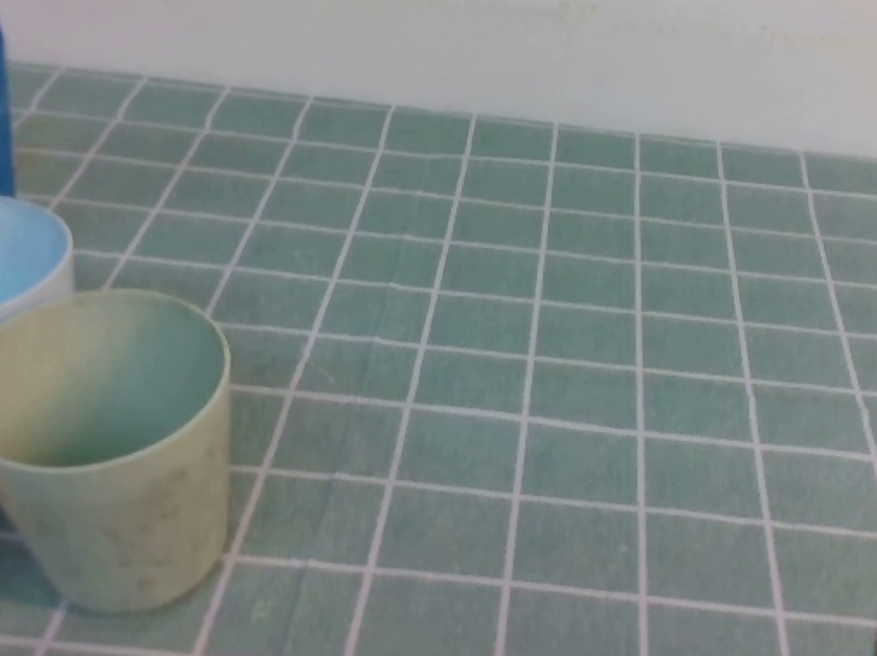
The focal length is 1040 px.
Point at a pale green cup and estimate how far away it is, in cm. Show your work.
Pixel: (109, 445)
Edges: (115, 291), (115, 612)
Size in the image = 612 - 291 = 321 px
Physical size: about 11.0 cm
Distance from the camera = focal length * physical size / size in the image = 1040 * 11.0 / 321 = 35.6 cm
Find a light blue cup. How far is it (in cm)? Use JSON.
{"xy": [26, 255], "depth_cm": 39.2}
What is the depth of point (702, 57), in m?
0.617
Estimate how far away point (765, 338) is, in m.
0.514
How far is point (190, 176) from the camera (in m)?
0.564
